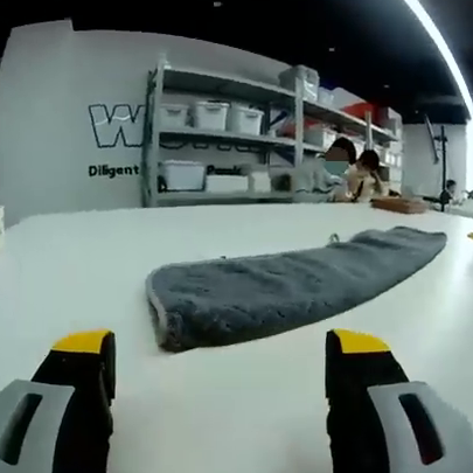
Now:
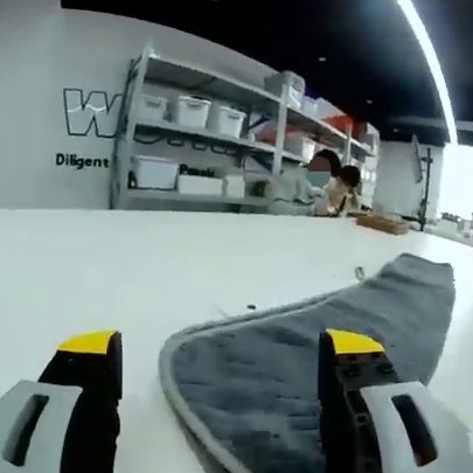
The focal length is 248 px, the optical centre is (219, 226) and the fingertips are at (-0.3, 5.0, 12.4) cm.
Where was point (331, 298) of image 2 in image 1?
[291, 252]
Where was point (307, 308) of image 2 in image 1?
[266, 258]
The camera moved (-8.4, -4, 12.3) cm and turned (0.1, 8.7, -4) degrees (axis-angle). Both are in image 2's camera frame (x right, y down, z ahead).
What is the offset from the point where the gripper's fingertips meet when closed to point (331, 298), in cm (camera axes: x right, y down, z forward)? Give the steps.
In image 1: (291, 252)
Lens distortion: too large to triangulate
Depth ≈ 28.0 cm
Right of the camera ≈ 14.1 cm
Down from the camera ≈ 9.0 cm
From the fingertips = (right, down, depth) - fingertips = (14.1, 9.0, 28.0) - (-0.3, 5.0, 12.4) = (14.4, 4.0, 15.6) cm
Is that point where the fingertips would close? no
